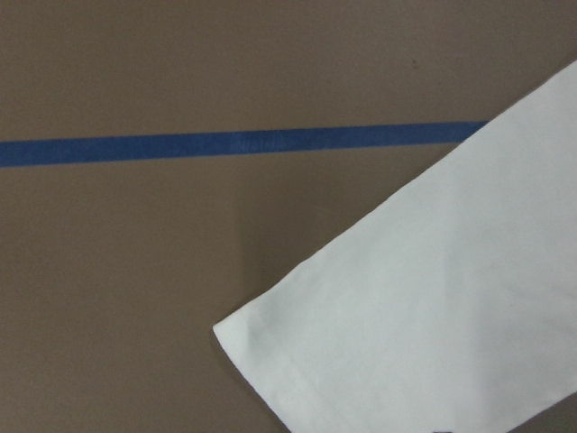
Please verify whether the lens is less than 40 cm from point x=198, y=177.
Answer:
yes
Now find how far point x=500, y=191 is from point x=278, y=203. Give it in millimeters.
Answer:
112
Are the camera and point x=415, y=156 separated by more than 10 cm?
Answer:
yes
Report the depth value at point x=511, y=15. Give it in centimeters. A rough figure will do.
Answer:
21
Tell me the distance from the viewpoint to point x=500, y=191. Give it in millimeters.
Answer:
207
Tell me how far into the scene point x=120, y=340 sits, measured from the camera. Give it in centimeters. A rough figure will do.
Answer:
17
